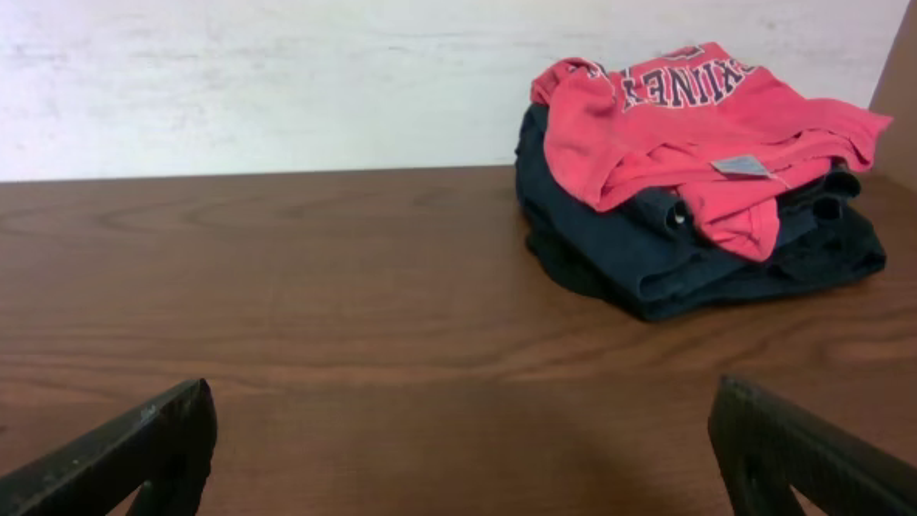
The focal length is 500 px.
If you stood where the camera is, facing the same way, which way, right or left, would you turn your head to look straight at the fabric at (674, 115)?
right
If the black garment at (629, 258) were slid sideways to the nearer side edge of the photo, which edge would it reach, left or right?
right
